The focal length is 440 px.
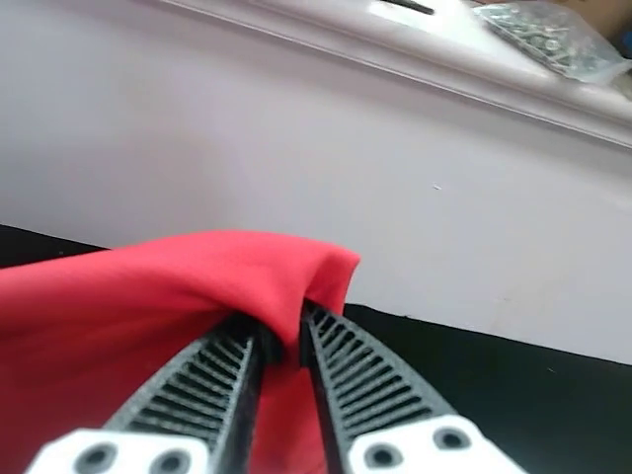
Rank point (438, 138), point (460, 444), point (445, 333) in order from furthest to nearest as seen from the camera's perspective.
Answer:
1. point (445, 333)
2. point (438, 138)
3. point (460, 444)

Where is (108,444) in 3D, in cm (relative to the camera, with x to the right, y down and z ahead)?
(-3.6, 3.4, 7.3)

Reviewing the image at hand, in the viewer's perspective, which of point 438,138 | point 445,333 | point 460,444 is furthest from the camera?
point 445,333

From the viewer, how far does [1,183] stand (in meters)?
0.36

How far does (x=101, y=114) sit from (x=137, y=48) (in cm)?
6.3

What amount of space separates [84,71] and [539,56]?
0.892 ft

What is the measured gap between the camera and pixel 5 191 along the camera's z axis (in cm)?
36.6

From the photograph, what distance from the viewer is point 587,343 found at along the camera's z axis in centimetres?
48.2

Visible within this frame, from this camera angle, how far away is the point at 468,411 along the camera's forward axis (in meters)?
0.39

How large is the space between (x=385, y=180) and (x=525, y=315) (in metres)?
0.23

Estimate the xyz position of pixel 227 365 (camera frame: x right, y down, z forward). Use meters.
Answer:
(-0.023, 0.029, 0.101)

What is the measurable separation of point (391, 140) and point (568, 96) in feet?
0.36

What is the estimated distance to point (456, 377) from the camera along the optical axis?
40.7 cm

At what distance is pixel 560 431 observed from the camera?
396 millimetres

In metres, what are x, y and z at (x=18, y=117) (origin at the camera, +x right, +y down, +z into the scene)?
(-0.216, -0.084, 0.311)

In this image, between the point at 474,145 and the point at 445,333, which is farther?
the point at 445,333

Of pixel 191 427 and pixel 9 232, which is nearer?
pixel 191 427

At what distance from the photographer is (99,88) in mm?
289

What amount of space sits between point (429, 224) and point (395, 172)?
65 millimetres

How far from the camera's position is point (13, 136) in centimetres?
32.5

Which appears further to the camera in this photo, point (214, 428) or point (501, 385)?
point (501, 385)

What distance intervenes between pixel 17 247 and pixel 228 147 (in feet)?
0.70

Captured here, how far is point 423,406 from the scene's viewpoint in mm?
87
